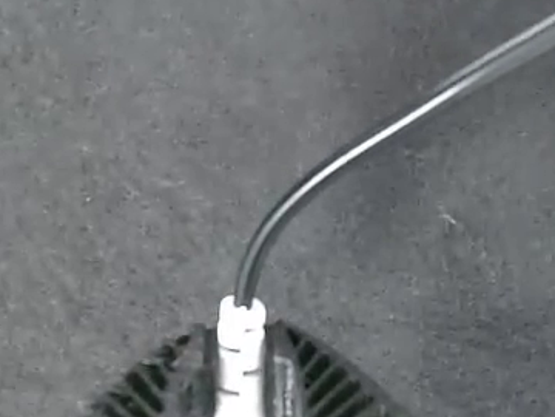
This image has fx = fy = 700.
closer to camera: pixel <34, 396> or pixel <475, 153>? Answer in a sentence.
Pixel <475, 153> is closest.
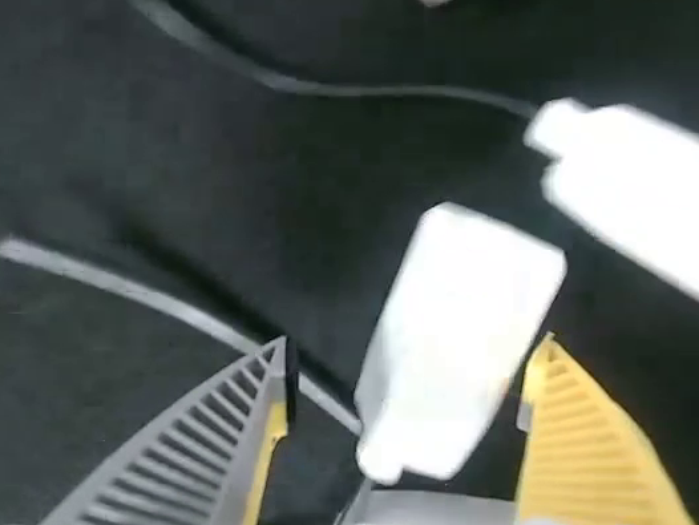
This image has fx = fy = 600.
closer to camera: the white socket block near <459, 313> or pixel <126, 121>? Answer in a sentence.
The white socket block near <459, 313> is closest.
